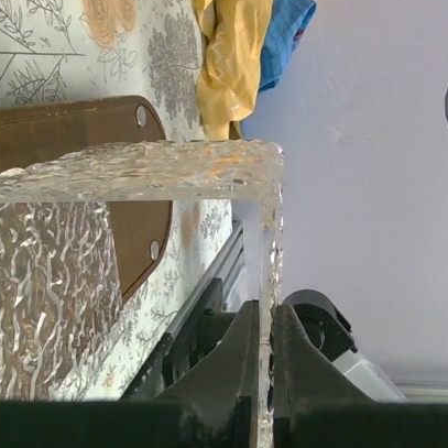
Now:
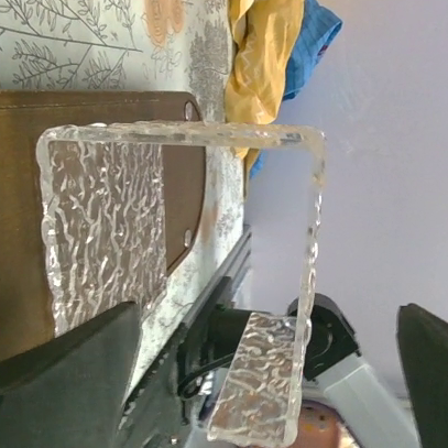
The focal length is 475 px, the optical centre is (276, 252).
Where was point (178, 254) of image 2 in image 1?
[144, 269]
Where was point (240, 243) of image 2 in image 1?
[231, 241]
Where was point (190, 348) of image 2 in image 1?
[177, 358]
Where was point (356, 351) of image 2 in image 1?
[351, 348]
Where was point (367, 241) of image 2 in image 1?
[361, 229]
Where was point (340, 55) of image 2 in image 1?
[319, 38]
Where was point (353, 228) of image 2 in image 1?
[347, 216]
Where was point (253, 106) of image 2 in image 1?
[228, 100]
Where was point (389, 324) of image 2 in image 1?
[390, 311]
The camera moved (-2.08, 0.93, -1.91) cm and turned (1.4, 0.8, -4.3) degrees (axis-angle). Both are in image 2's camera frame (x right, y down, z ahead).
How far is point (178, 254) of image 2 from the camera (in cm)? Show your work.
Match in image 1: (144, 269)
Lens distortion: small
Corrected for the turn = (144, 269) rotated by (-1.4, -0.8, 4.3) degrees = (135, 270)
Parallax in x = 135 − 178 = -43 px
Pixels from centre = 135 − 276 = -141 px
Depth = (focal length × move right − pixels from centre × move ahead) / parallax = (475 × (-2.08) − (-141) × (-1.91)) / (-43) = (-988 − 269.31) / (-43) = -1257.31 / (-43) = 29.2 cm
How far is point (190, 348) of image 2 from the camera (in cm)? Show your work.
Match in image 1: (177, 358)
Lens distortion: small
Corrected for the turn = (177, 358) rotated by (-1.4, -0.8, 4.3) degrees = (161, 363)
Parallax in x = 161 − 190 = -29 px
Pixels from centre = 161 − 276 = -115 px
Depth = (focal length × move right − pixels from centre × move ahead) / parallax = (475 × (-2.08) − (-115) × (-1.91)) / (-29) = (-988 − 219.65) / (-29) = -1207.65 / (-29) = 41.6 cm
